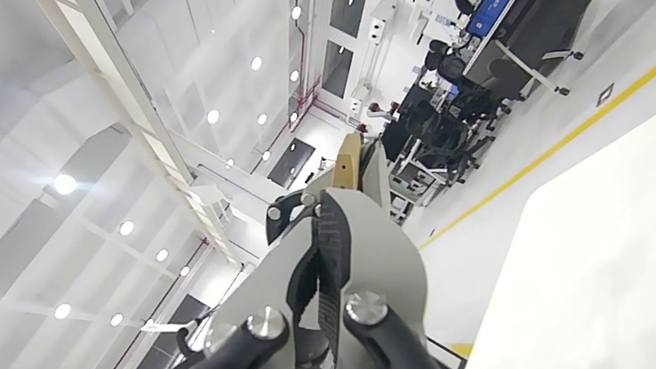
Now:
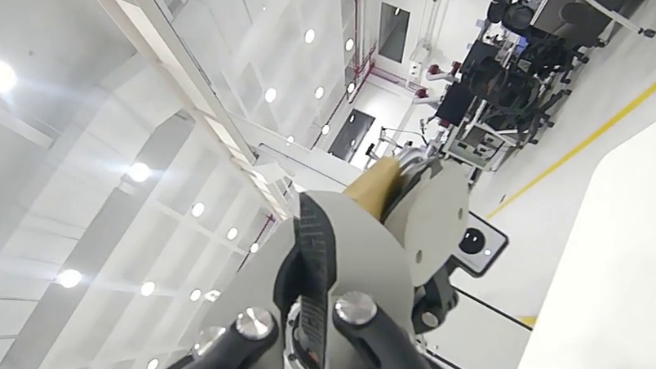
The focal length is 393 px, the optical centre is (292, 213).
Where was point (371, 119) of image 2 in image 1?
[311, 149]
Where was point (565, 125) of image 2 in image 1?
[488, 168]
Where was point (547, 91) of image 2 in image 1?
[474, 136]
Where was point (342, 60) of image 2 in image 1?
[286, 90]
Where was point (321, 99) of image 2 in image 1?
[264, 125]
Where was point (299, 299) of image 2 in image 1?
moved
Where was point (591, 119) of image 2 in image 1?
[507, 165]
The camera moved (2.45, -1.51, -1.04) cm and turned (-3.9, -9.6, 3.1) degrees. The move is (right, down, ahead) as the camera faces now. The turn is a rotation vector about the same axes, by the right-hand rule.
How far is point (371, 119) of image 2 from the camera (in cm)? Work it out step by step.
In image 1: (311, 149)
Lens distortion: small
With the camera's turn undone = (311, 149) rotated by (3.9, 9.6, -3.1) degrees = (375, 117)
Shift in x = 375 - 371 = 4 px, too small to triangulate
Estimated depth: about 600.4 cm
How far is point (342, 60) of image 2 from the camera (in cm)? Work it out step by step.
In image 1: (286, 90)
Lens distortion: small
With the camera's turn undone = (286, 90) rotated by (3.9, 9.6, -3.1) degrees = (345, 57)
Shift in x = 345 - 342 = 3 px, too small to triangulate
Estimated depth: about 629.9 cm
